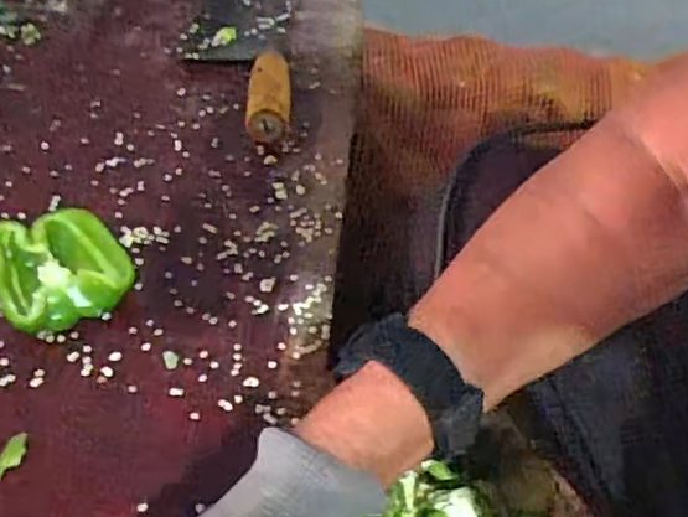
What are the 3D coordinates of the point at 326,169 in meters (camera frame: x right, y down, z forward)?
(-0.013, -0.064, 0.556)

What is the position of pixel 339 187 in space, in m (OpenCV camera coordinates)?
(-0.004, -0.049, 0.544)

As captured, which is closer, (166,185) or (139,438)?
(139,438)

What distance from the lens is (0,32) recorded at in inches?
24.67

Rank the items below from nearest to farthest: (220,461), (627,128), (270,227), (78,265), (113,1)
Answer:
(627,128) → (220,461) → (78,265) → (270,227) → (113,1)

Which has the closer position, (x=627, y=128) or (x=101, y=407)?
(x=627, y=128)

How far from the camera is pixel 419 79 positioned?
2.366ft

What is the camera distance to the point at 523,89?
725 mm

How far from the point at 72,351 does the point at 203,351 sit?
7.4 centimetres

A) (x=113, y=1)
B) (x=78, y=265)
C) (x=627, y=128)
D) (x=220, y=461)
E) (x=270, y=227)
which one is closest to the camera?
(x=627, y=128)

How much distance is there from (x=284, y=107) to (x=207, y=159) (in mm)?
69

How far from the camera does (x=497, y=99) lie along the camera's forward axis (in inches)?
28.66

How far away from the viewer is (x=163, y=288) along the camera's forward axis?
1.535 ft

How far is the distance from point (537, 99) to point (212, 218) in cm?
36.8

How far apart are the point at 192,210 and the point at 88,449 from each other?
180 mm

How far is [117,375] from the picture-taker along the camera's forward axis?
1.401 ft

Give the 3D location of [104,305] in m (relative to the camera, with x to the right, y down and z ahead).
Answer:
(-0.140, 0.028, 0.448)

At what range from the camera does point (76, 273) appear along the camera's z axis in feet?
1.466

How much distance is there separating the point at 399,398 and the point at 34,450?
0.217m

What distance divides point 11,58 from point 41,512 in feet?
1.284

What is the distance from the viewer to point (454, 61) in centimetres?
72.8

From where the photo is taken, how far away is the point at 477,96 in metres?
0.719

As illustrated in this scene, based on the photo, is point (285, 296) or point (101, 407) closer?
point (101, 407)
